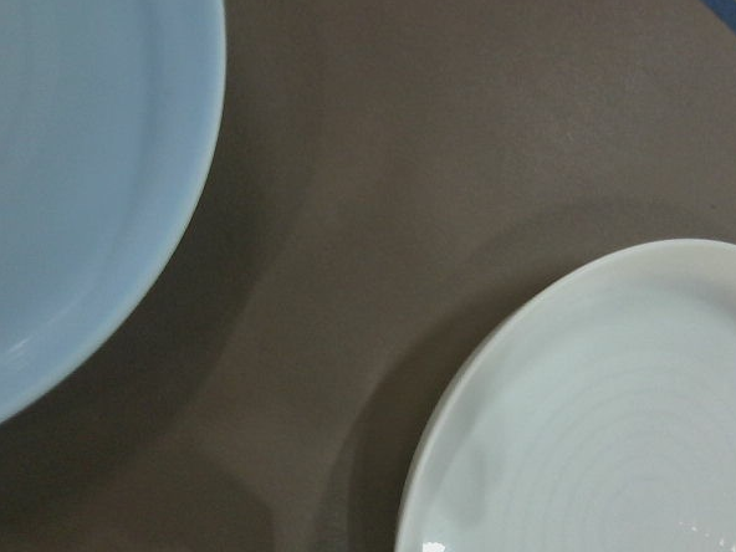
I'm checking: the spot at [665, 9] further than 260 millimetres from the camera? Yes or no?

no

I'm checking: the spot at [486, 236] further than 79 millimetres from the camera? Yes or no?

yes

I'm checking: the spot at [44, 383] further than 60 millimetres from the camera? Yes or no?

yes

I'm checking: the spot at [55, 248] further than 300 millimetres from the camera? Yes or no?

no

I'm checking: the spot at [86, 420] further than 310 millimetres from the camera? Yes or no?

no

